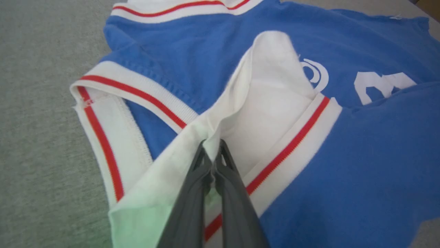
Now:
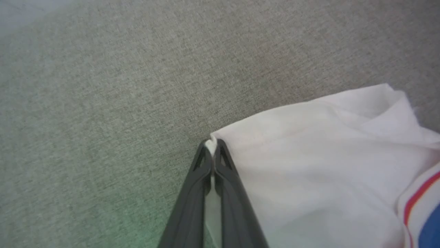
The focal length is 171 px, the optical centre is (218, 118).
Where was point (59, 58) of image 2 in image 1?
out of view
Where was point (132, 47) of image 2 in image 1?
out of view
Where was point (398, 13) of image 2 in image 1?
out of view
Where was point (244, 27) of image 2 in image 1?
out of view
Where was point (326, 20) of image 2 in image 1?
out of view
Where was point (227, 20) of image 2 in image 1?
out of view
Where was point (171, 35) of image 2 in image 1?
out of view
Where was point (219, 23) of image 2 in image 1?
out of view
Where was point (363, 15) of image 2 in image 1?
out of view
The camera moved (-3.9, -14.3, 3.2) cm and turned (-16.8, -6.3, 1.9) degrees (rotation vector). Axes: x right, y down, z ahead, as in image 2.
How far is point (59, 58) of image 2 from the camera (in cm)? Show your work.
Match in image 1: out of view, so can't triangulate
Depth by eye: about 12.3 cm
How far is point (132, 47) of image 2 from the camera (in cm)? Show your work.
Match in image 1: out of view, so can't triangulate
Depth by eye: about 12.3 cm
